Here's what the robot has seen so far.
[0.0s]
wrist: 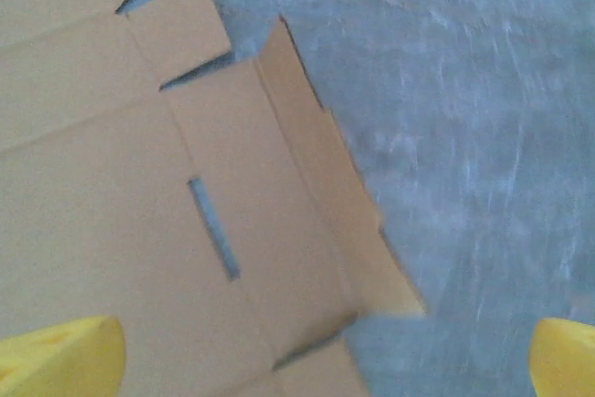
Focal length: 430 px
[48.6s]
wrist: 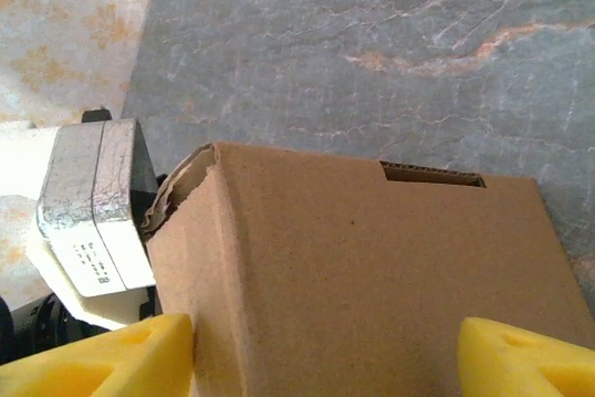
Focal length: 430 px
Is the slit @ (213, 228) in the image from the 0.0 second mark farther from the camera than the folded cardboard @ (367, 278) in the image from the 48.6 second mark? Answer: Yes.
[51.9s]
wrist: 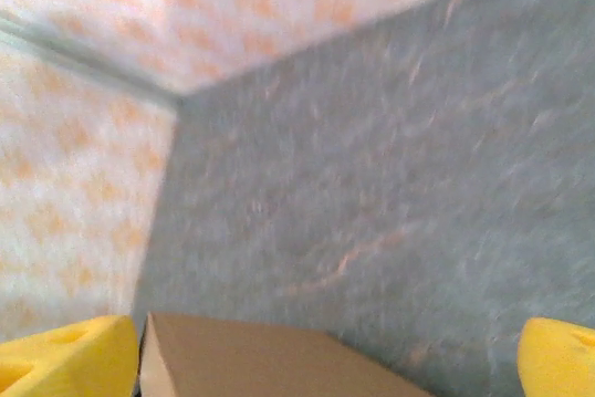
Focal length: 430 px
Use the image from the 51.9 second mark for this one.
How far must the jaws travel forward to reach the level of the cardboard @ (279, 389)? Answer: 8.2 cm.
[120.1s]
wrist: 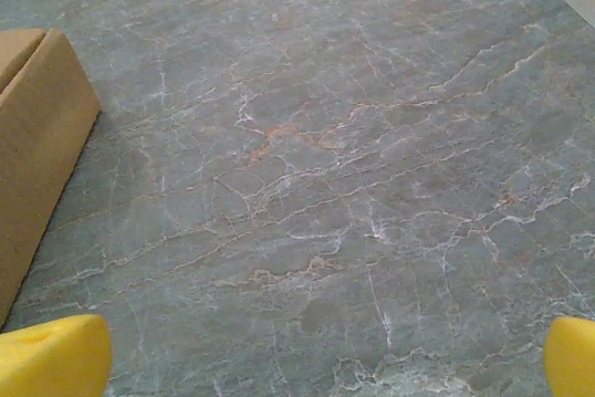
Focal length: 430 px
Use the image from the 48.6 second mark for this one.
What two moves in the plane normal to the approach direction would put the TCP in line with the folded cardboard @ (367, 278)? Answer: 0.9 cm right / 0.5 cm up.
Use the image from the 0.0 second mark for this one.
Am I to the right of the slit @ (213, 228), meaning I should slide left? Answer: Yes.
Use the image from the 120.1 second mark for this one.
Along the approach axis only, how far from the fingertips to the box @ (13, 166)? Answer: 9.3 cm.
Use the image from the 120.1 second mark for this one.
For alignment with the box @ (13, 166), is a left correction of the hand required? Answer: Yes.
